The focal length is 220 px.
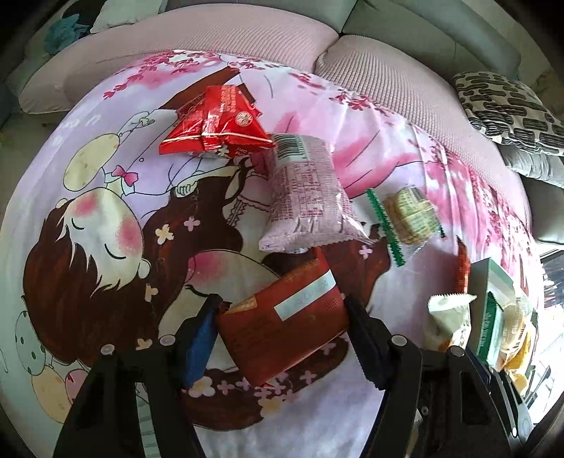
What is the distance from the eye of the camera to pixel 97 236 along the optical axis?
4.64 inches

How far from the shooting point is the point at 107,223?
12.2 centimetres

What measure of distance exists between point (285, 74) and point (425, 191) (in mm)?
223

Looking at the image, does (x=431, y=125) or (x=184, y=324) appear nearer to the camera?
(x=184, y=324)

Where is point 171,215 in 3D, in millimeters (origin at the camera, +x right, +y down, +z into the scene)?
(-77, -19, 137)

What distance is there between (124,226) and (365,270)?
18.2cm

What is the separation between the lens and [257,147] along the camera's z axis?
0.428 ft

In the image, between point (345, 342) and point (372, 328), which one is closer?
point (372, 328)

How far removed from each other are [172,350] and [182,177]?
0.398 feet

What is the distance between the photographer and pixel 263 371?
0.308ft

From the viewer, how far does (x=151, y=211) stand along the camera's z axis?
5.27 inches

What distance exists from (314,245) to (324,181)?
39 mm

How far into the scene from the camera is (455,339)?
3.30 inches

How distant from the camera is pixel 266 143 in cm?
12.8

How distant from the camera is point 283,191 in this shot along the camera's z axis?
0.414 ft

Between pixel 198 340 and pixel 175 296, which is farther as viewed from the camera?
pixel 175 296

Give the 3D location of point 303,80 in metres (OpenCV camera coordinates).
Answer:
(0.029, -0.210, 0.221)

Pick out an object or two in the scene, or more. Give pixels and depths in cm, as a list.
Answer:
- dark red snack packet (282,325): 9.9 cm
- cartoon-printed pink sheet (105,218): 12.2 cm
- bright red pouch (215,123): 11.2 cm
- pale pink packet (306,197): 12.1 cm
